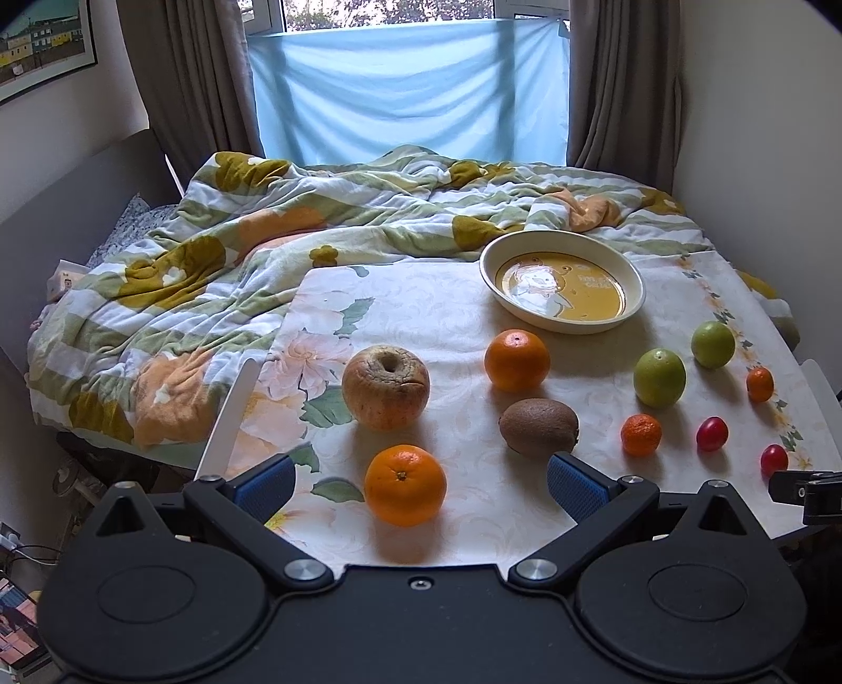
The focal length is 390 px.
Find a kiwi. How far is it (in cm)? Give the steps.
Location: (539, 428)
Endpoints: (538, 398), (538, 457)
Size in the image = 457 − 398 = 59 px
Physical size ≈ 4.5 cm
Depth = focal length × physical size / size in the image = 390 × 4.5 / 59 = 29.7 cm
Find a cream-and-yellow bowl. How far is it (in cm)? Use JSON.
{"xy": [559, 281], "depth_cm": 44.7}
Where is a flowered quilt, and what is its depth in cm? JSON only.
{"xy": [138, 354], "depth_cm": 69.1}
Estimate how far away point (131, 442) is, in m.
0.657
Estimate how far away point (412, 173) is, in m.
1.158
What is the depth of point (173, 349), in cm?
70.7
